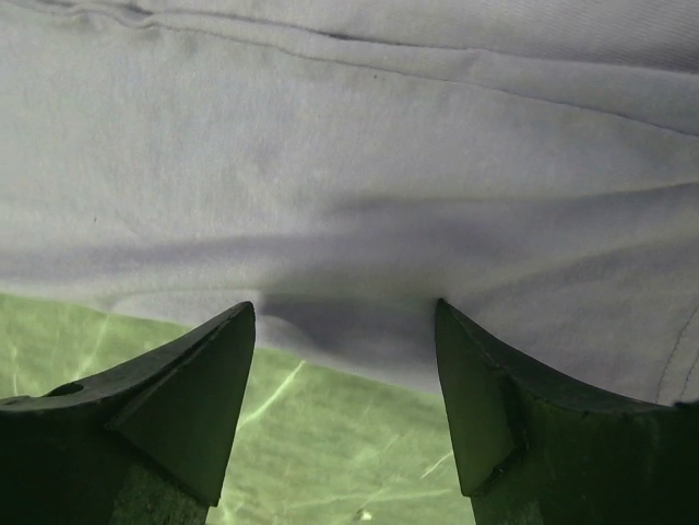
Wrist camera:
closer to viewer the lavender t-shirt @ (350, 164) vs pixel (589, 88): Pixel (589, 88).
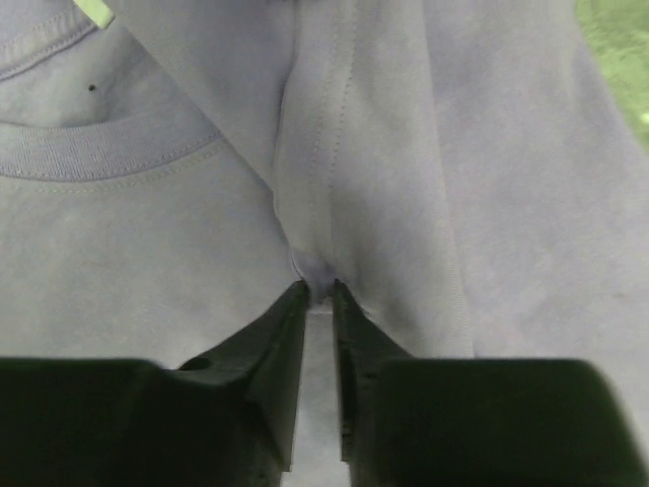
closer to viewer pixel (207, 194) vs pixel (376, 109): Pixel (376, 109).
